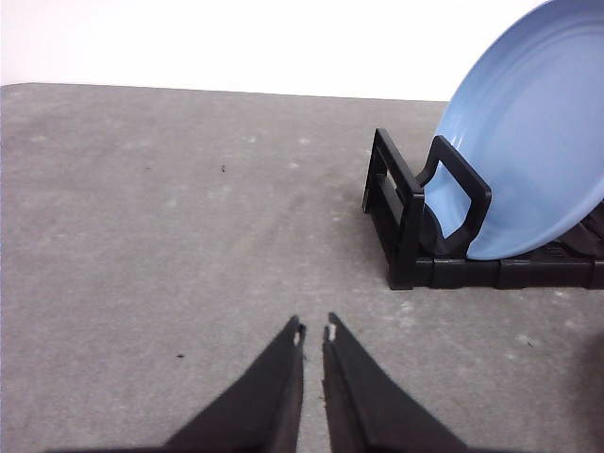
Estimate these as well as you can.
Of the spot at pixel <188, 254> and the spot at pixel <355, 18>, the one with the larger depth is the spot at pixel <355, 18>.
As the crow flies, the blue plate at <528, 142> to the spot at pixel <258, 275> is 23.1 cm.
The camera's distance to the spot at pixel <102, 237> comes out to 34.4 cm.
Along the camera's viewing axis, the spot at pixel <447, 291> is 32.0 cm out.
